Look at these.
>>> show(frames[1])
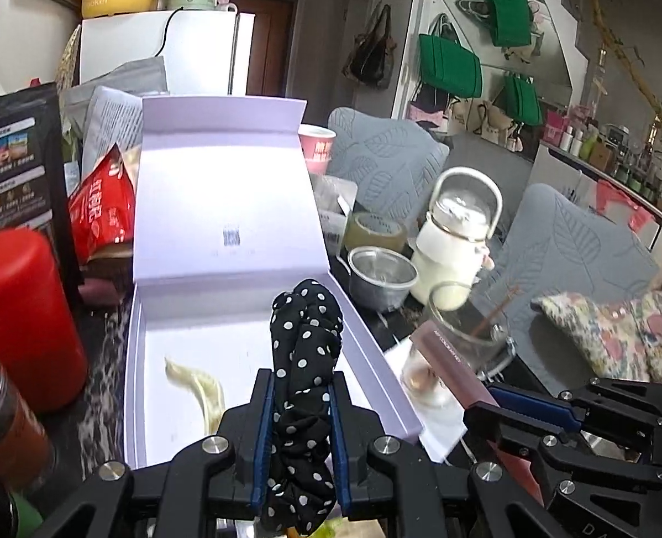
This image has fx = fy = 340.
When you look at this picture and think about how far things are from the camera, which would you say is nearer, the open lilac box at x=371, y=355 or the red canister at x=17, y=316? The red canister.
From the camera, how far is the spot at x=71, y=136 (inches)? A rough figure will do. Approx. 16 inches.
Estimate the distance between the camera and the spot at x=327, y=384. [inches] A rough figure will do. Approx. 4 inches.
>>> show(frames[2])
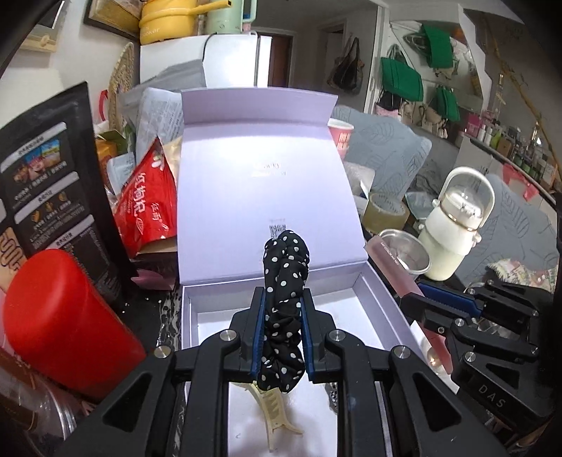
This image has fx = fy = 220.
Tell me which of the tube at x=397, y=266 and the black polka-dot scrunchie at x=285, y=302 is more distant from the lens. The tube.
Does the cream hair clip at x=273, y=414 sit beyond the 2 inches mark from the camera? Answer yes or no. Yes.
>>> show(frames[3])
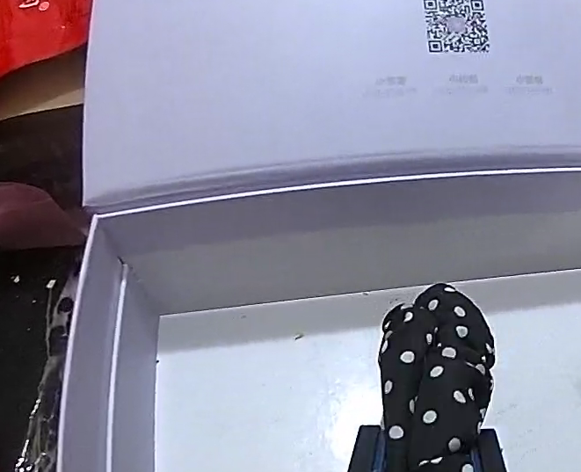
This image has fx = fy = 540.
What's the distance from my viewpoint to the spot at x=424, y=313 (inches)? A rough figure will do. Approx. 5 inches.
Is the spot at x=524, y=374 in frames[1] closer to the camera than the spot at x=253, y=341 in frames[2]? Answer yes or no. No.
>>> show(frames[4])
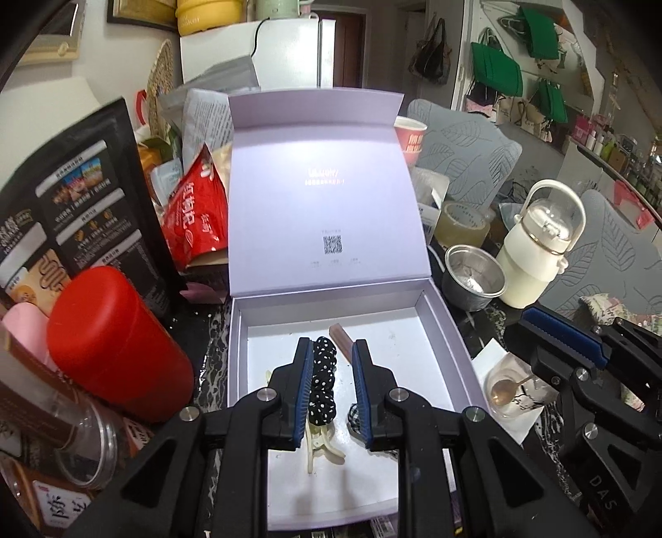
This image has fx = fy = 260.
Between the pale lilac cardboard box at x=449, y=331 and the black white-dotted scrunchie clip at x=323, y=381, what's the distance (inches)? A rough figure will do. Approx. 5 inches.
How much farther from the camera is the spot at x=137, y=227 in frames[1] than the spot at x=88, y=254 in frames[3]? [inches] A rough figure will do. 7 inches.
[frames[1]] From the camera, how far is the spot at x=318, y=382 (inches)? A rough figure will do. Approx. 4 inches.
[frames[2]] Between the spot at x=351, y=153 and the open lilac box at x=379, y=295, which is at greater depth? The spot at x=351, y=153.
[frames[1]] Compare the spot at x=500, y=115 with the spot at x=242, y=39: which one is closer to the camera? The spot at x=242, y=39.
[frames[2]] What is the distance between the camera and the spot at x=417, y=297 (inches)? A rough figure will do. Approx. 5 inches.
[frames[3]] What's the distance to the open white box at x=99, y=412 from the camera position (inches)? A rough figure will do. Approx. 5 inches.
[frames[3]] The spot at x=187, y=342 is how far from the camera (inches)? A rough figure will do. Approx. 7 inches.
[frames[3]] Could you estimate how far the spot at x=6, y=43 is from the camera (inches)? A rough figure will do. Approx. 6 inches.
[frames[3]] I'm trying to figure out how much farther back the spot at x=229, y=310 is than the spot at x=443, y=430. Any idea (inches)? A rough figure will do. Approx. 3 inches.
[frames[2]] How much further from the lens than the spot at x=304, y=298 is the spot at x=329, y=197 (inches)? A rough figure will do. Approx. 6 inches.
